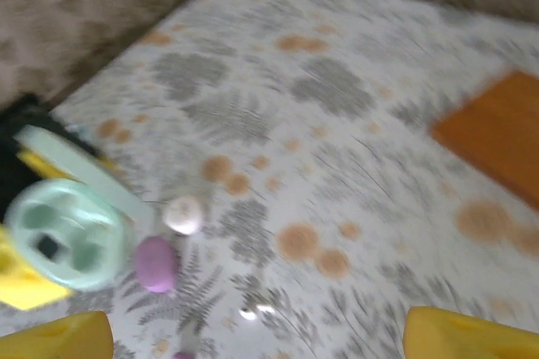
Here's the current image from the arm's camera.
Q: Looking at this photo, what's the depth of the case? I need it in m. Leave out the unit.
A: 0.165
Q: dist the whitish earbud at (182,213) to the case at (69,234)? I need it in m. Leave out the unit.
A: 0.251
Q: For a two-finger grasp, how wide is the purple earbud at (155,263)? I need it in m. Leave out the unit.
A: 0.046
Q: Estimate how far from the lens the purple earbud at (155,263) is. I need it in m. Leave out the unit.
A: 0.385
